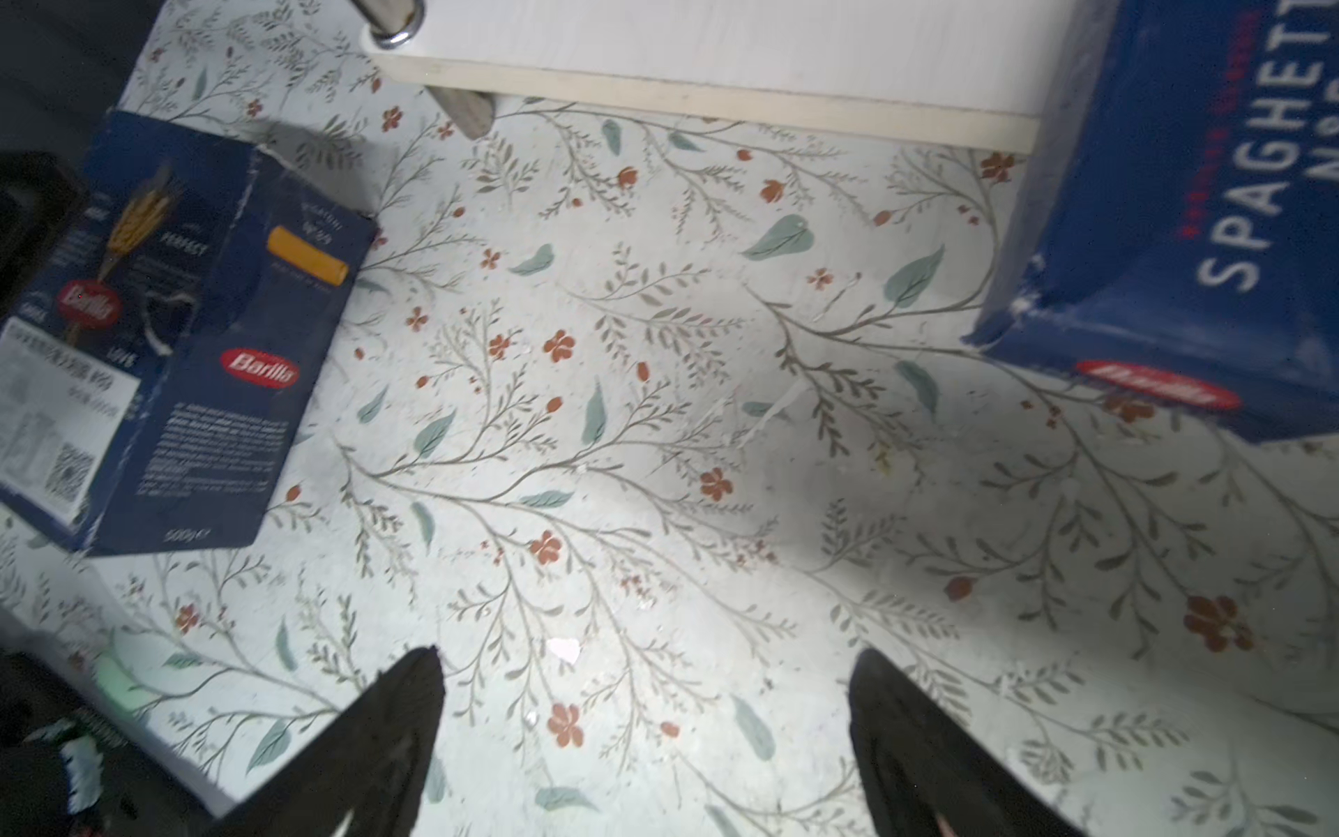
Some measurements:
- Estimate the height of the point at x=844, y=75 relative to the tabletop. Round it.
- It's 7 centimeters up.
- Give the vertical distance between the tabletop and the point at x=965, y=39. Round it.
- Its height is 7 centimeters.
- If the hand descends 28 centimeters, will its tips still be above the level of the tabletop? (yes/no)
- no
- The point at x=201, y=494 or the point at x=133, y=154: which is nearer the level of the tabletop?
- The point at x=201, y=494 is lower.
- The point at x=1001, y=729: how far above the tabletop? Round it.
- It's 0 centimeters up.
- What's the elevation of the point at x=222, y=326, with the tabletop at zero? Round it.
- It's 6 centimeters up.
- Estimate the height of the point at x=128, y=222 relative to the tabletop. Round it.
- Its height is 7 centimeters.
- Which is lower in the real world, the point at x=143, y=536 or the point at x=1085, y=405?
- The point at x=1085, y=405 is lower.
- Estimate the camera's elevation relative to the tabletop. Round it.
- It's 22 centimeters up.
